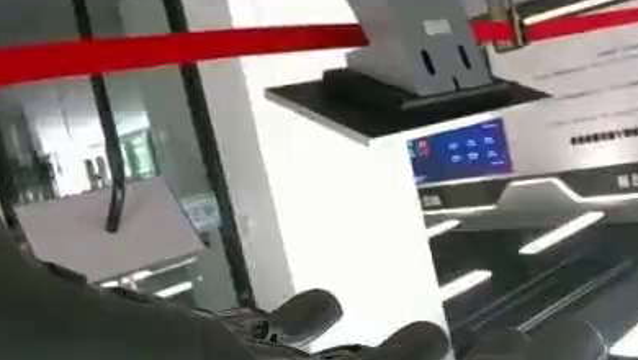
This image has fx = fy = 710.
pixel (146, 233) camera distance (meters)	1.503
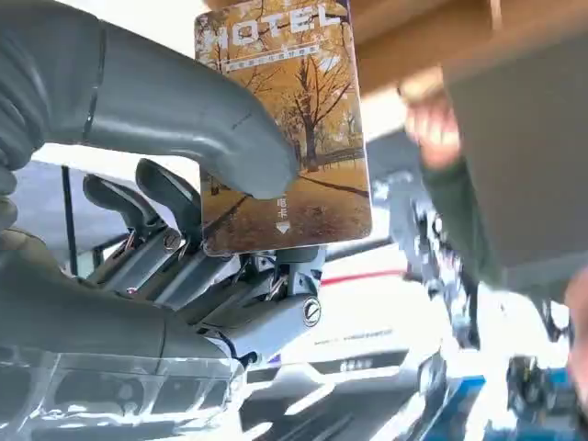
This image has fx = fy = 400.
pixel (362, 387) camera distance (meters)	7.452
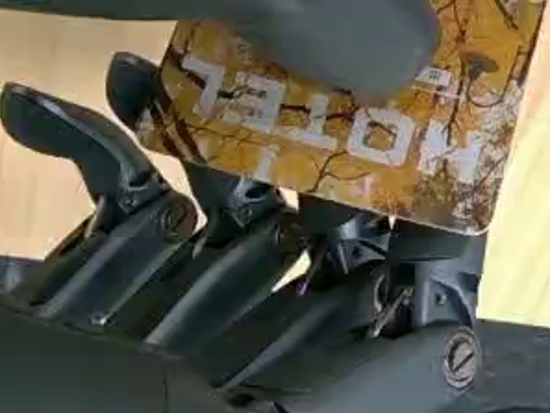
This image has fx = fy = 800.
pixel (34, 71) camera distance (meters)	0.197
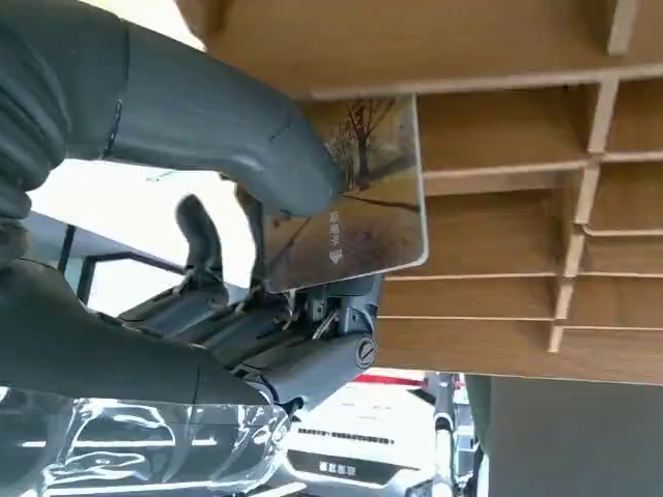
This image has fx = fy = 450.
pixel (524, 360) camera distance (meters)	0.210
